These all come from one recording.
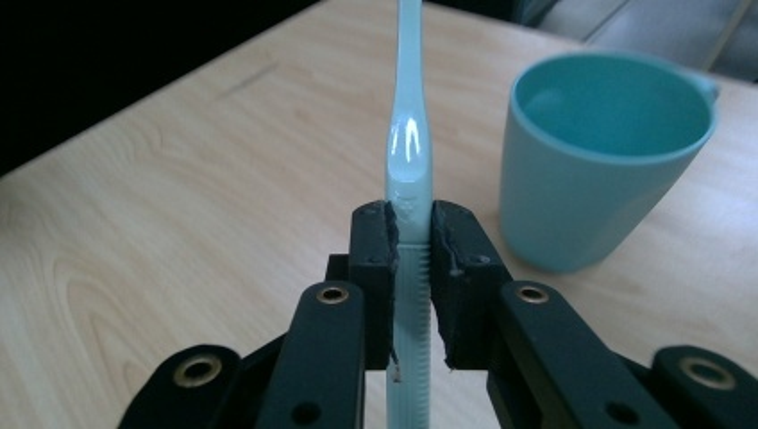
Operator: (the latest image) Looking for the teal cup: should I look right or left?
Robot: right
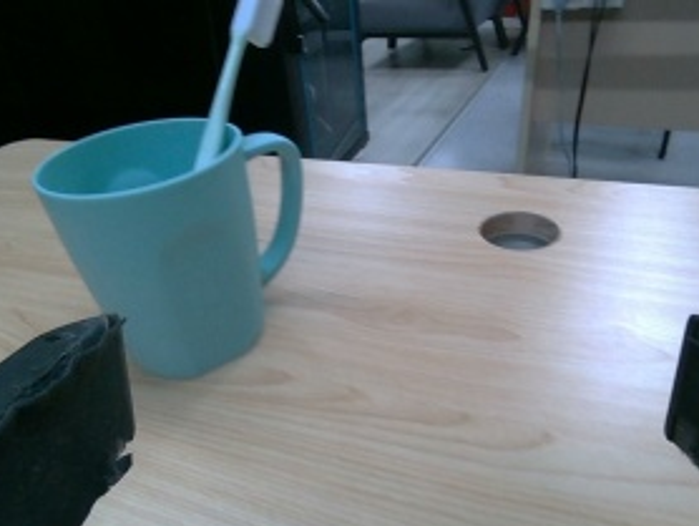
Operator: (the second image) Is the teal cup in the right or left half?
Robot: left
